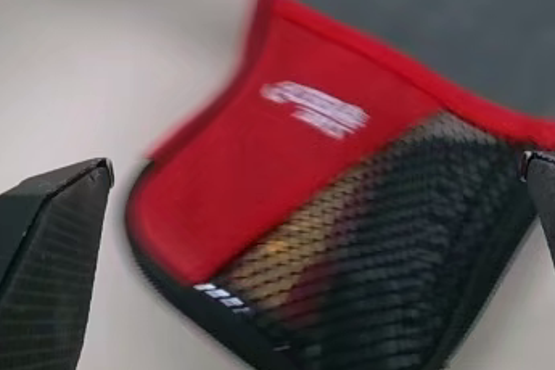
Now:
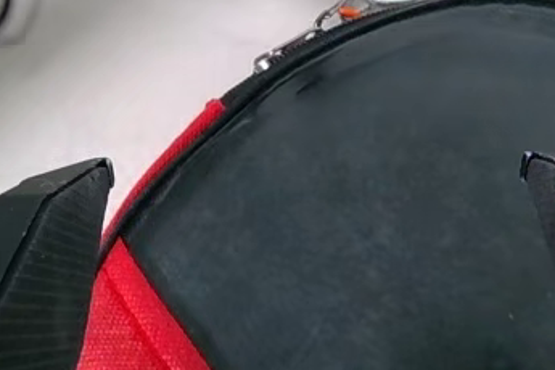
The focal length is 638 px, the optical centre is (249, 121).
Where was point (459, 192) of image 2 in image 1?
out of view
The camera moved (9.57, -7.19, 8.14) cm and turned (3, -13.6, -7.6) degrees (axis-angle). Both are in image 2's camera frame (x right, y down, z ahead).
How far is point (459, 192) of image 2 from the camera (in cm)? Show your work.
Same point in image 1: out of view, so can't triangulate
Depth by eye ≈ 17.1 cm
